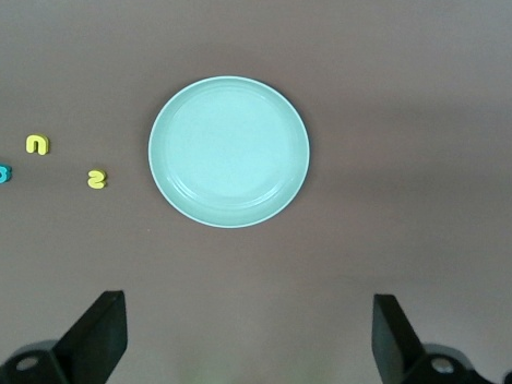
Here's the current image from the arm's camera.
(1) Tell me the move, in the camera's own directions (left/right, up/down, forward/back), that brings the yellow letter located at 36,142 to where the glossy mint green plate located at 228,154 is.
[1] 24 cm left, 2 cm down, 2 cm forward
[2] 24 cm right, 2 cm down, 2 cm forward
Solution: 2
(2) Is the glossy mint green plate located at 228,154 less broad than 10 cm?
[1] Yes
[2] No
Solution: 2
